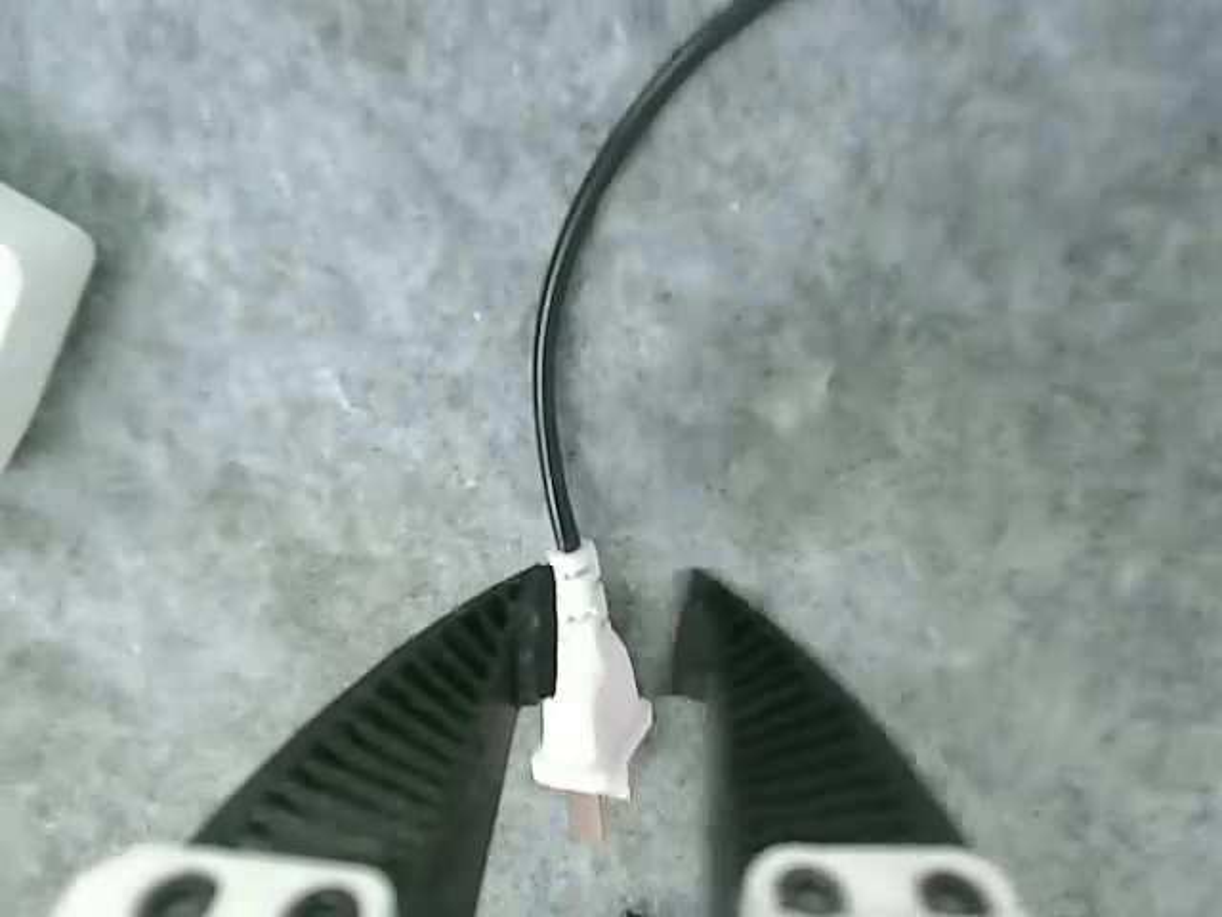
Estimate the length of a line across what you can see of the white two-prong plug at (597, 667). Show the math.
True size ≈ 3.8 cm
Opposite edges: (587, 792), (604, 587)
Apparent size = √((604 − 587)² + (792 − 587)²) = 206 px
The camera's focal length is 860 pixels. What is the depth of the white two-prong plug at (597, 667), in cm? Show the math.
Distance from the camera = focal length × true size ÷ apparent size = 860 × 3.8 ÷ 206 = 15.9 cm
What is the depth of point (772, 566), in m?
0.151
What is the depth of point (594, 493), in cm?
14.5
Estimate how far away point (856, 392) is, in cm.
13.8
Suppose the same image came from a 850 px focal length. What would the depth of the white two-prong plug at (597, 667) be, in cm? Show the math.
Distance from the camera = focal length × true size ÷ apparent size = 850 × 3.8 ÷ 206 = 15.7 cm
